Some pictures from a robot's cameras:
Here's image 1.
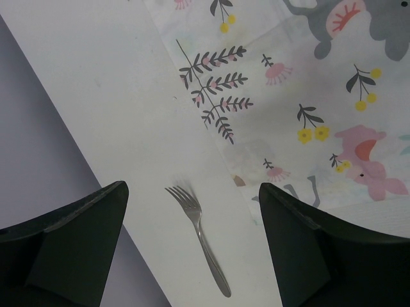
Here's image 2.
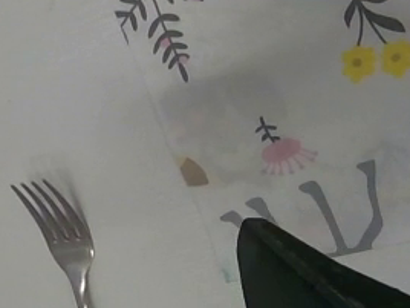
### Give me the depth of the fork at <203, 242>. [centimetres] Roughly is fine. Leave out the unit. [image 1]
34

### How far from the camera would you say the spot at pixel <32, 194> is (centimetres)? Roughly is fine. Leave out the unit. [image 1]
34

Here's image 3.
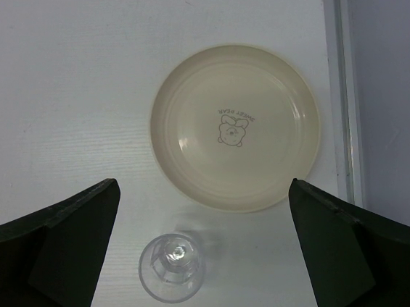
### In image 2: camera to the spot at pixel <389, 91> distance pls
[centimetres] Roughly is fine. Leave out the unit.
26

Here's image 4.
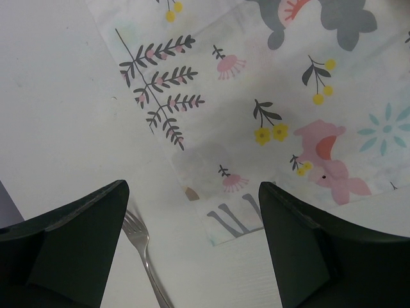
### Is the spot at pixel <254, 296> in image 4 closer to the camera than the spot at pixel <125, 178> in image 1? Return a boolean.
True

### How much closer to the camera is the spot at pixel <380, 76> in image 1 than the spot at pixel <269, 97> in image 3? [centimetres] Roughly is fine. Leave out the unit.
16

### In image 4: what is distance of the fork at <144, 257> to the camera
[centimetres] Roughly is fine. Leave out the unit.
28

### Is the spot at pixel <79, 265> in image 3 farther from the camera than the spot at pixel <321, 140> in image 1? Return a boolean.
False

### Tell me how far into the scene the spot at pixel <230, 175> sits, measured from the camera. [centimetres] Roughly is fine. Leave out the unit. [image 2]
28

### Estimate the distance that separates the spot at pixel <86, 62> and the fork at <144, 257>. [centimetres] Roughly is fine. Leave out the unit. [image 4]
21

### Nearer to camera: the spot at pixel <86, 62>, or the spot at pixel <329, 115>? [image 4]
spot at pixel <329, 115>

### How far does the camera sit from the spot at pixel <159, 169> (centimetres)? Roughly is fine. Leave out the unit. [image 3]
33

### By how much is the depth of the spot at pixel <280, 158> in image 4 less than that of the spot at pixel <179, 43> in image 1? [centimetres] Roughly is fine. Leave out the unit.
4

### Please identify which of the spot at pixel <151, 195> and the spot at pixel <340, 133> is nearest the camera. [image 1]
spot at pixel <340, 133>

